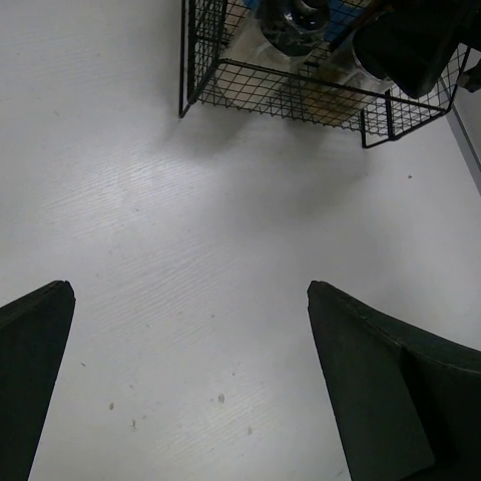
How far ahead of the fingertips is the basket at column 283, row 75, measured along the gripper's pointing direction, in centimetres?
About 24.3 centimetres

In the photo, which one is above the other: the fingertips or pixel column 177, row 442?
The fingertips

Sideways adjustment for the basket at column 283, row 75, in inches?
2.9 inches to the right

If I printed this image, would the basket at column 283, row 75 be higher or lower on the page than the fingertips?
Higher

